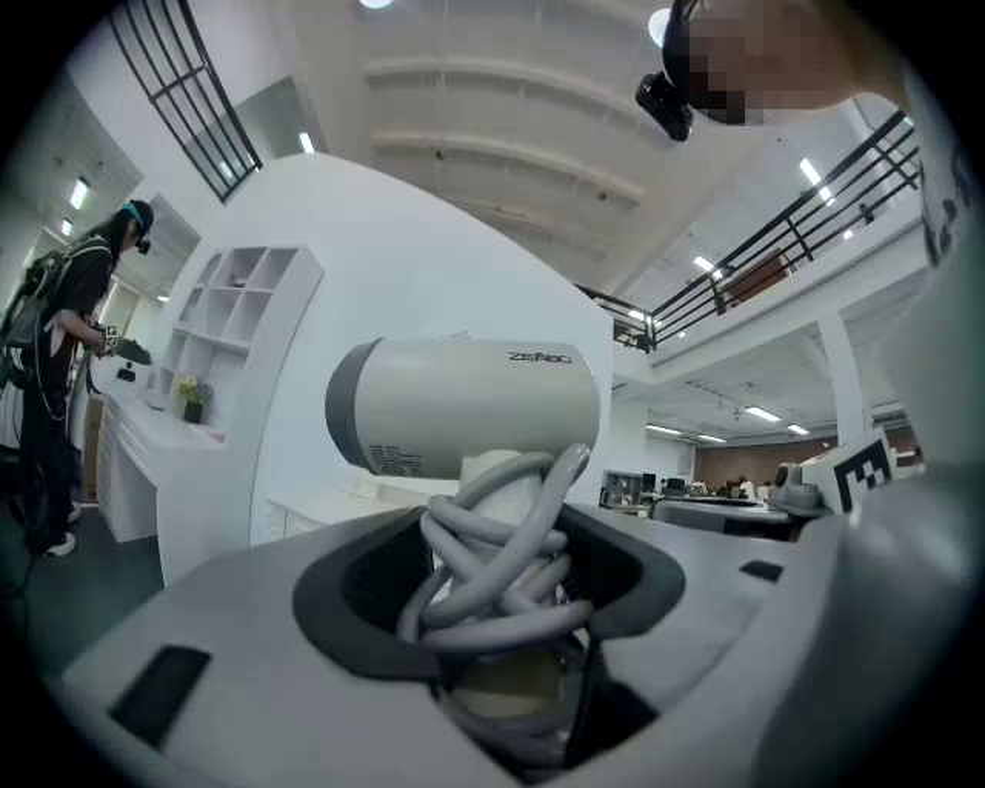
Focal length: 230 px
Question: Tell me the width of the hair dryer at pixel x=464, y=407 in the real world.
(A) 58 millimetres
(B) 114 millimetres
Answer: A

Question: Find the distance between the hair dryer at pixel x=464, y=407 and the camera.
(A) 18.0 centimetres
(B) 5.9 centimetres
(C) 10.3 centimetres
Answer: C

